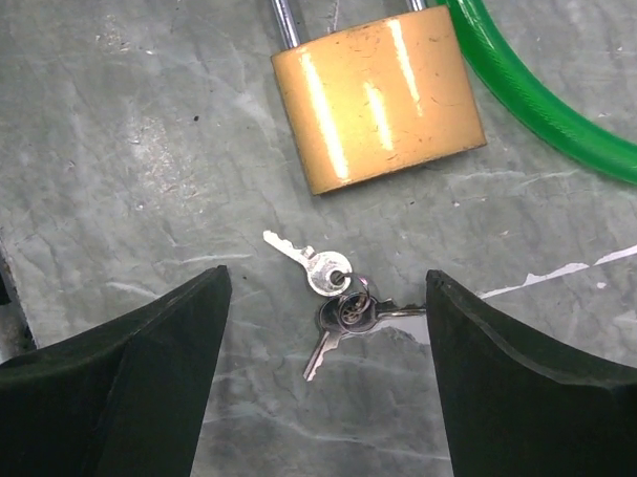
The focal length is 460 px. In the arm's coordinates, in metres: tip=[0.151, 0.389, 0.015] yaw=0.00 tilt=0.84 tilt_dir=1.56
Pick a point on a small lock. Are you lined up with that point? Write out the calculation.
Small lock: pixel (378, 99)
Going straight down, the gripper lands at: (324, 278)
Offset right in the image ≈ 0.017 m
Offset up in the image ≈ 0.056 m
Image right, in the arm's axes = (cos(yaw), sin(yaw)) = (cos(0.00), sin(0.00)) = (1.000, 0.000)
Image up, in the arm's axes = (-sin(yaw), cos(yaw)) = (0.000, 1.000)
Move = offset right · image right + offset up · image up = 0.017 · (1.000, 0.000) + 0.056 · (0.000, 1.000) = (0.017, 0.056) m
New position = tip + move = (0.151, 0.389) + (0.017, 0.056) = (0.168, 0.445) m
Length of the move = √(0.017² + 0.056²) = 0.059 m
Lined up (within 0.02 m)? 0.059 ≥ 0.02, so no
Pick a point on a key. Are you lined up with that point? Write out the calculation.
Key: pixel (325, 264)
Going straight down, the gripper lands at: (324, 278)
Offset right in the image ≈ 0.001 m
Offset up in the image ≈ 0.004 m
Image right, in the arm's axes = (cos(yaw), sin(yaw)) = (cos(0.00), sin(0.00)) = (1.000, 0.000)
Image up, in the arm's axes = (-sin(yaw), cos(yaw)) = (0.000, 1.000)
Move = offset right · image right + offset up · image up = 0.001 · (1.000, 0.000) + 0.004 · (0.000, 1.000) = (0.001, 0.004) m
New position = tip + move = (0.151, 0.389) + (0.001, 0.004) = (0.152, 0.393) m
Length of the move = √(0.001² + 0.004²) = 0.004 m
Lined up (within 0.02 m)? 0.004 < 0.02, so yes
